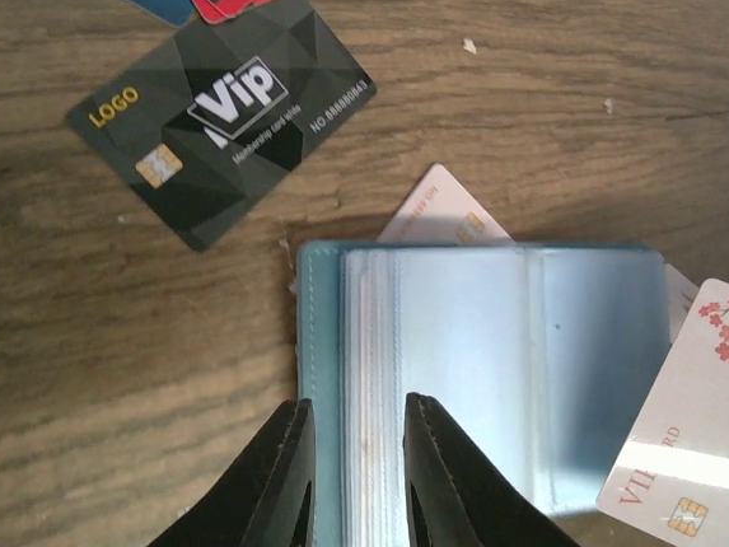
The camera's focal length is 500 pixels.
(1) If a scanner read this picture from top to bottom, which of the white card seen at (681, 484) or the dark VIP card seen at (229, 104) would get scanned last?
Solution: the white card
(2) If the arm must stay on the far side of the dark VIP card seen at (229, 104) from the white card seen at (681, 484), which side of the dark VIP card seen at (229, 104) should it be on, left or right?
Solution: left
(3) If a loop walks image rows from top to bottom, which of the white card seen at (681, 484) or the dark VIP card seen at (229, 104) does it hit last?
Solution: the white card
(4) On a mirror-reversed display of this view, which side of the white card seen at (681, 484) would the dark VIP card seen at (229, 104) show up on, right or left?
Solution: right
